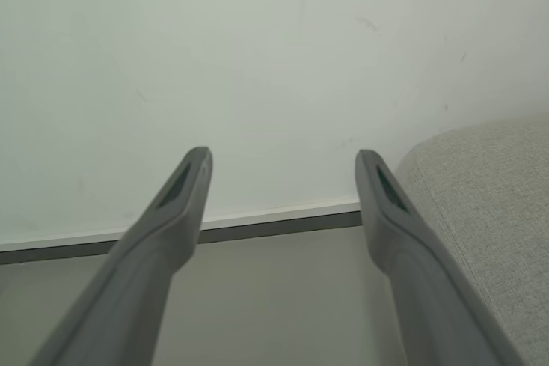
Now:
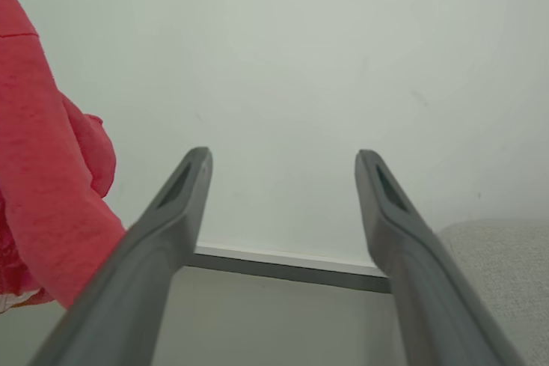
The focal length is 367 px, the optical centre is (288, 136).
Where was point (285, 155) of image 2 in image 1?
[239, 113]
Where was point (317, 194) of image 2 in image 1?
[282, 145]
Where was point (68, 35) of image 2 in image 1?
out of view
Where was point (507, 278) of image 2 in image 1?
[476, 187]
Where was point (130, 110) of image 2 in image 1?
[62, 103]
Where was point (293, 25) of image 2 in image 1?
out of view
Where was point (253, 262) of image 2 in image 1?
[236, 227]
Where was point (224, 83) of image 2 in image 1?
[153, 50]
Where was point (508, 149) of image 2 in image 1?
[464, 54]
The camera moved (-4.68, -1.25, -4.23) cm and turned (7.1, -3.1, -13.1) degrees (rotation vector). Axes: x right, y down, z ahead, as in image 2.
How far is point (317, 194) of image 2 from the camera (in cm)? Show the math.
Same point in image 1: (282, 145)
Lens distortion: small
Without the rotation = (282, 145) rotated by (-7.1, 3.1, 13.1) degrees = (295, 191)
Disparity in x = 295 - 317 = -22 px
Pixels from centre = 295 - 288 = 7 px
Depth = (focal length * move right - pixels from centre * move ahead) / disparity = (367 * (-4.68) - 7 * (-4.23)) / (-22) = (-1717.56 - (-29.61)) / (-22) = -1687.95 / (-22) = 76.7 cm
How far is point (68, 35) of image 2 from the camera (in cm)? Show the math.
Same point in image 1: out of view, so can't triangulate
Depth by eye ~ 74.5 cm
